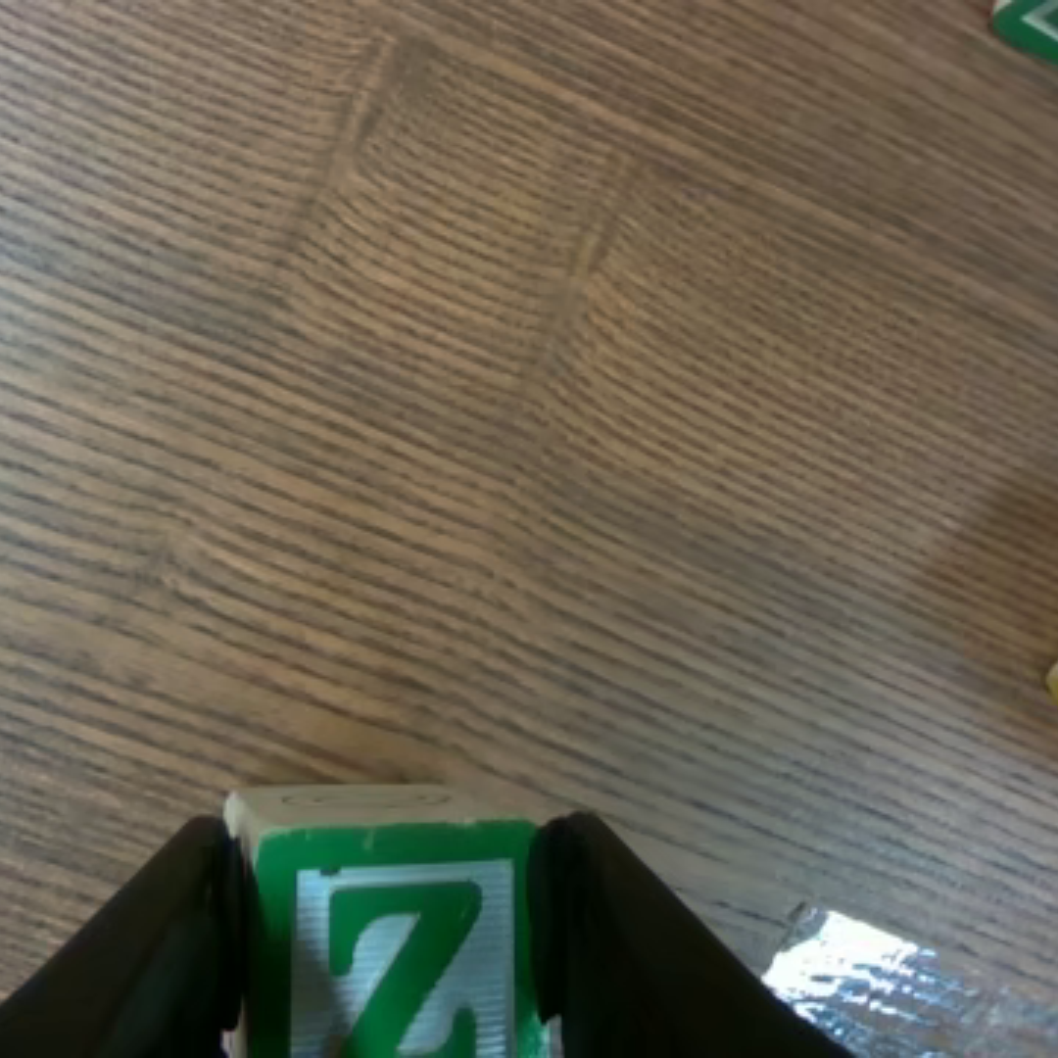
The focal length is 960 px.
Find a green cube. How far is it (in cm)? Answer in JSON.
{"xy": [389, 921], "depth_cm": 8.6}
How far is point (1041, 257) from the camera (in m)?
0.149
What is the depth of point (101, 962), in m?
0.065
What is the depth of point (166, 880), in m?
0.078
